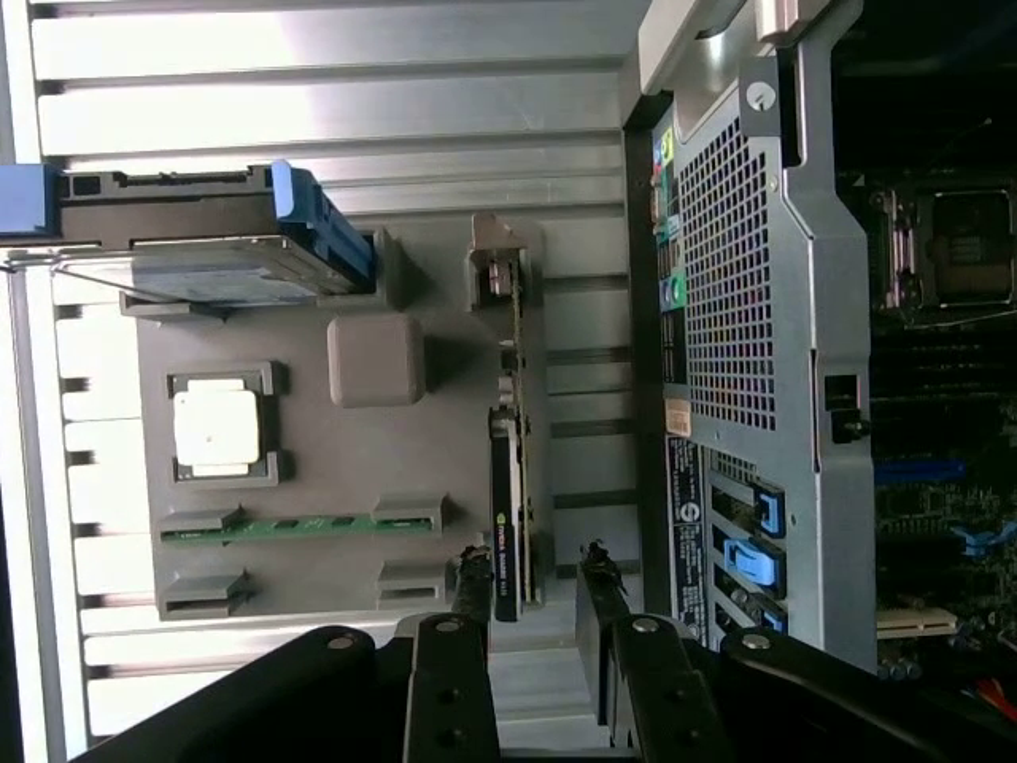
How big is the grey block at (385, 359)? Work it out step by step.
Actual size ≈ 3.0 cm
Opposite edges: (330, 362), (423, 358)
Size in the image = sqrt((423 - 330)^2 + (362 - 358)^2) = 93 px
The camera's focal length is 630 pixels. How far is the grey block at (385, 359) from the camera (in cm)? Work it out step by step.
Depth = focal length * actual size / size in the image = 630 * 3.0 / 93 = 20.3 cm
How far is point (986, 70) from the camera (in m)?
0.323
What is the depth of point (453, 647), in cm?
9.8
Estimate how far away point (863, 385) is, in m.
0.180
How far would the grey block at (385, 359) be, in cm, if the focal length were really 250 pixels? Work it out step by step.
Depth = focal length * actual size / size in the image = 250 * 3.0 / 93 = 8.1 cm
